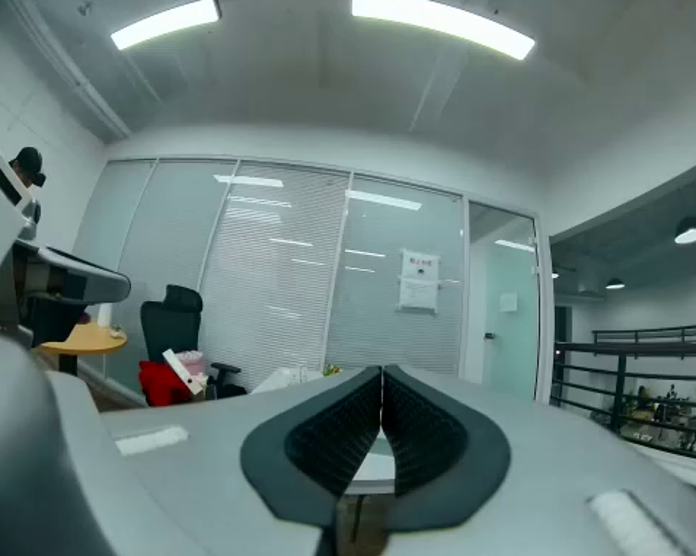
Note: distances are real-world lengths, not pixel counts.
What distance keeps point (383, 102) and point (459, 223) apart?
1548 mm

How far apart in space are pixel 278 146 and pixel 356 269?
1.38 meters

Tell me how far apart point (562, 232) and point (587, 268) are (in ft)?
10.35

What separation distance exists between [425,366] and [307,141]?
7.263 feet

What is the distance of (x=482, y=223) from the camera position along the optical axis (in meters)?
1.96

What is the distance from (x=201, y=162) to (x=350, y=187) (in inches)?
59.54

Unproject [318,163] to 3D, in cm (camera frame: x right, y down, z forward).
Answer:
(-28.7, -99.8, 180.8)

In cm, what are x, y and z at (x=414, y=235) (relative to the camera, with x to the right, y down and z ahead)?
(54.3, -35.5, 173.5)

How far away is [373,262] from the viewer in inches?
66.98

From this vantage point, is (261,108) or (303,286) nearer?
(303,286)

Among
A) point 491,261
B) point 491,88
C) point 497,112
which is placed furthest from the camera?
point 491,261

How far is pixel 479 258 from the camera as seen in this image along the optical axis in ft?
8.54

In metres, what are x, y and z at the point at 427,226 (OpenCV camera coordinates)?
(0.667, -0.439, 1.746)

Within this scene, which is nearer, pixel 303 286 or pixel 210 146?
pixel 303 286

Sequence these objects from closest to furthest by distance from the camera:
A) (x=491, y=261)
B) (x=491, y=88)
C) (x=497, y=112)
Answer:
(x=491, y=88) < (x=497, y=112) < (x=491, y=261)

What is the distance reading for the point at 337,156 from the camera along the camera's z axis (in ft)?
6.03

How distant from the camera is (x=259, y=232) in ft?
5.71

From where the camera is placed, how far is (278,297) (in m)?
1.66

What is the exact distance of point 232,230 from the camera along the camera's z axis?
1.74m

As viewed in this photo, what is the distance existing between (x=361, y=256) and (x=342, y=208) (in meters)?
0.44

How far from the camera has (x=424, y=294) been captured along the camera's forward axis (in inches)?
65.21

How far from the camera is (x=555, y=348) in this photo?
64.09 inches
